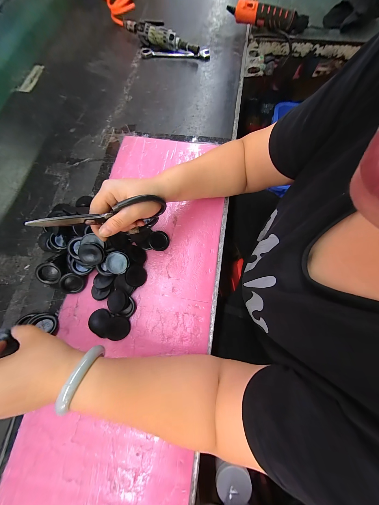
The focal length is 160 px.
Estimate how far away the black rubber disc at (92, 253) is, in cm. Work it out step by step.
Opposite edges: (77, 254), (104, 254)
Actual span parallel to the image plane ≈ 4.7 cm
Span in the image = 104 − 77 = 27 px
Distance = focal length × actual span / span in the image = 160 × 4.7 / 27 = 27.9 cm
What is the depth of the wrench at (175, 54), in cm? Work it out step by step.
Opposite edges: (140, 54), (210, 54)
Actual span parallel to the image plane ≈ 23.0 cm
Span in the image = 210 − 140 = 70 px
Distance = focal length × actual span / span in the image = 160 × 23.0 / 70 = 52.6 cm
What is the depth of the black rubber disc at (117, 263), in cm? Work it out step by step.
Opposite edges: (105, 263), (129, 263)
Actual span parallel to the image plane ≈ 4.5 cm
Span in the image = 129 − 105 = 24 px
Distance = focal length × actual span / span in the image = 160 × 4.5 / 24 = 30.0 cm
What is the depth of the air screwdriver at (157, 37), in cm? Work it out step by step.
Opposite edges: (124, 20), (199, 51)
Actual span parallel to the image plane ≈ 26.3 cm
Span in the image = √((199 − 124)² + (51 − 20)²) = 81 px
Distance = focal length × actual span / span in the image = 160 × 26.3 / 81 = 52.0 cm
